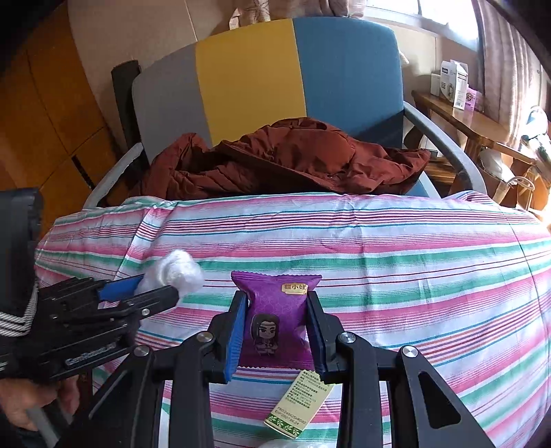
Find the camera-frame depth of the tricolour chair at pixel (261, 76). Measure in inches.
Somewhere near 22.5 inches.

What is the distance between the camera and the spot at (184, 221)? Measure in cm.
It's about 31.4 centimetres away.

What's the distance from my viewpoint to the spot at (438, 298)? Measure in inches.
Around 7.0 inches.

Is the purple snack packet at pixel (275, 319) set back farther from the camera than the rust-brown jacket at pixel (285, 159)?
No

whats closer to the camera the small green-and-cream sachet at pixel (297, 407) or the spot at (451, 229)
Pretty sure it's the small green-and-cream sachet at pixel (297, 407).

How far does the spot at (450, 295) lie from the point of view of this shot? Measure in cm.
I'd estimate 17.5 centimetres.

